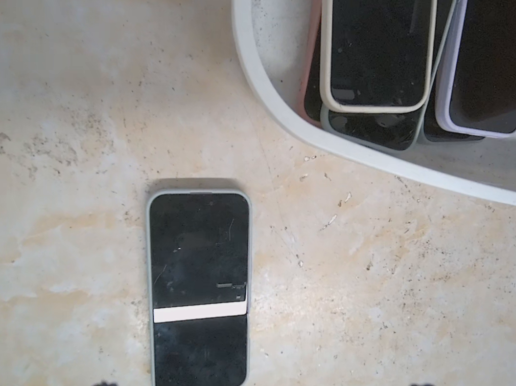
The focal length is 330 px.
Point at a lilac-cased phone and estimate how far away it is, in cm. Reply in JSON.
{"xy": [483, 24], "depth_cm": 22.3}
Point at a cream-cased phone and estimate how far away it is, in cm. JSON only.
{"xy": [380, 8], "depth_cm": 20.1}
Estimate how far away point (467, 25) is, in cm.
22.2
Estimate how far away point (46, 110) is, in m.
0.20
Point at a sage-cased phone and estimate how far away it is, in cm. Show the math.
Position in the image: (199, 289)
Edge pixels: (150, 294), (249, 293)
Size in the image = √((249 − 150)² + (294 − 293)²) = 99 px
Actual size ≈ 7.1 cm
Distance = focal length × actual size ÷ size in the image = 330 × 7.1 ÷ 99 = 23.7 cm
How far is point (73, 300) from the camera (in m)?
0.22
